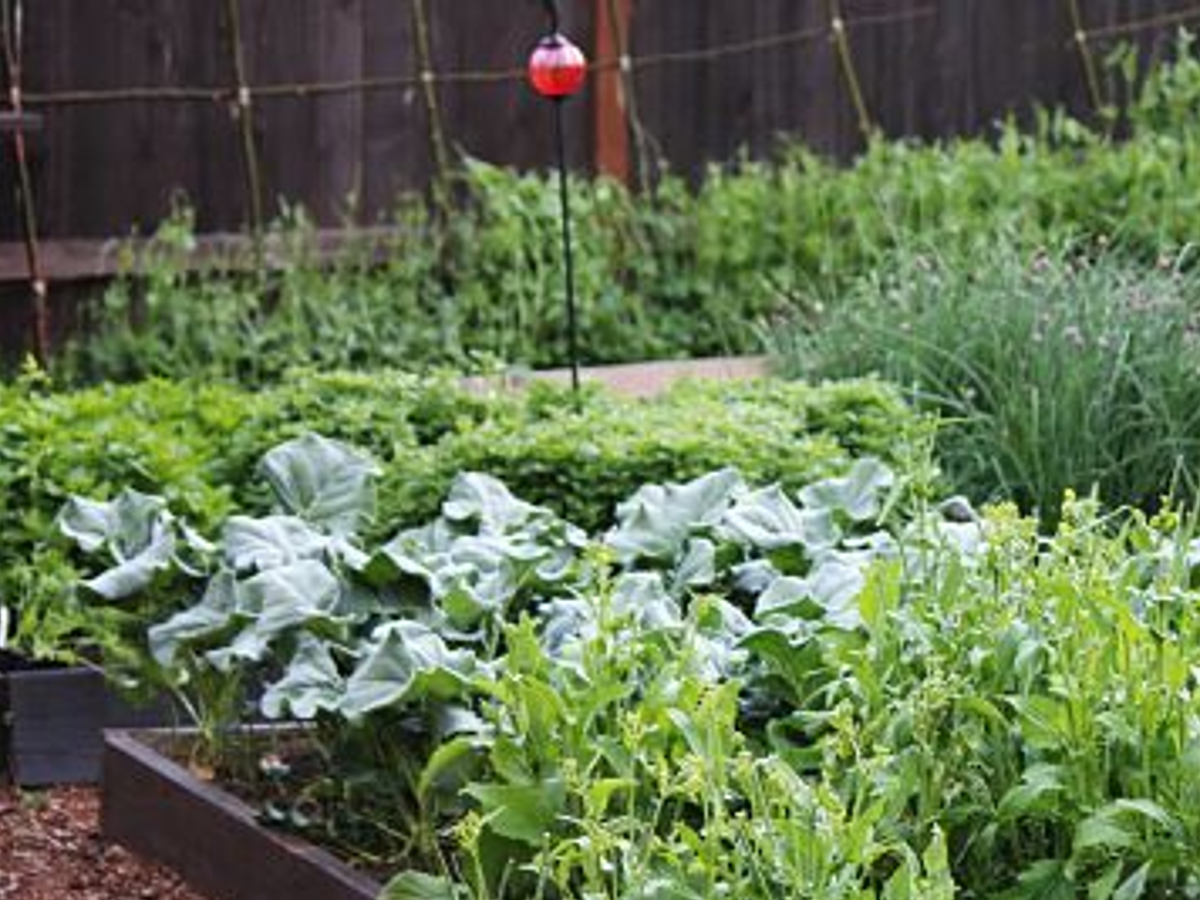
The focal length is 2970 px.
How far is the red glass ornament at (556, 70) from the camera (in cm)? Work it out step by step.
Edge pixels: (556, 34), (556, 98)
True size ≈ 14.8 cm
Size in pixels = 98 - 34 = 64 px
Distance from the camera = focal length × true size / size in pixels = 2970 × 14.8 / 64 = 686.8 cm
